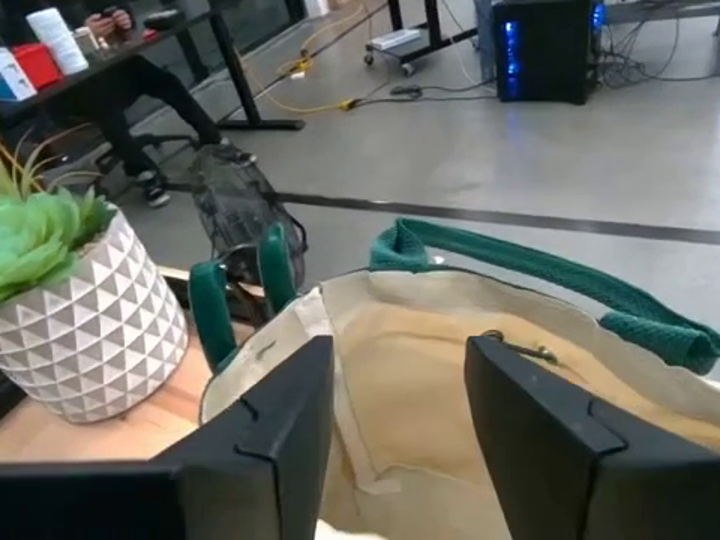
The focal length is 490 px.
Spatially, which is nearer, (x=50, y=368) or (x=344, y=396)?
(x=344, y=396)

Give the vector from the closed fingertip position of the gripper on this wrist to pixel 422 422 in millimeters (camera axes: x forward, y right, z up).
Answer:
(142, 21, -59)

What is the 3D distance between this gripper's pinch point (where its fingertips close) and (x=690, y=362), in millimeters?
95

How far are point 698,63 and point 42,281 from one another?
3.134 meters

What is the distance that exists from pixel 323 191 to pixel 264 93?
5.900ft

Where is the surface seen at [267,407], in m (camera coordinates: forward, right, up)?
(0.071, -0.013, -0.020)

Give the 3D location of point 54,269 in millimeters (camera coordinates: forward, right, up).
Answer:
(312, -196, 0)

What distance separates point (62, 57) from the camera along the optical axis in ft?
6.037

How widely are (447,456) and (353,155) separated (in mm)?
2493

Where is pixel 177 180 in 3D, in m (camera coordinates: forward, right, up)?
(2.904, -1.084, 0.531)

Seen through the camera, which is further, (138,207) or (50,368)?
(138,207)

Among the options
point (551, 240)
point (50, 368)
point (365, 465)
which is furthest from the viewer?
point (551, 240)

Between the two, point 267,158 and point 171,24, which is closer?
point 171,24

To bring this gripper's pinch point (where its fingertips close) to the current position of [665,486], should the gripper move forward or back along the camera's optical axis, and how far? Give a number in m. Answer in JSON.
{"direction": "back", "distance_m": 0.062}

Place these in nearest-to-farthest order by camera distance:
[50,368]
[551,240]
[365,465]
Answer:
[365,465] < [50,368] < [551,240]

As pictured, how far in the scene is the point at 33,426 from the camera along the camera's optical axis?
39.3 cm

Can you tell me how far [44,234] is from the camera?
320 millimetres

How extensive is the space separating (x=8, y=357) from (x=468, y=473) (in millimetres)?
309

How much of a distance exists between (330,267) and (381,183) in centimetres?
62.3

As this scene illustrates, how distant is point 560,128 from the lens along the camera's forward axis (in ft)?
7.746

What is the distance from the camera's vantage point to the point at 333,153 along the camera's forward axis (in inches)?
106.95

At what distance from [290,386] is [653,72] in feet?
10.232

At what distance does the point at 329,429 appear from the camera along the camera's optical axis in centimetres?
9.5

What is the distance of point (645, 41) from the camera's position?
2.810 metres

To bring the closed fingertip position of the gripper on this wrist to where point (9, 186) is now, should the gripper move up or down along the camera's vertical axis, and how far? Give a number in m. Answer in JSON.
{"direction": "up", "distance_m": 0.079}

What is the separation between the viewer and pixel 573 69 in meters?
2.433

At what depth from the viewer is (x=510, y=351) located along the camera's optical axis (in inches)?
3.77
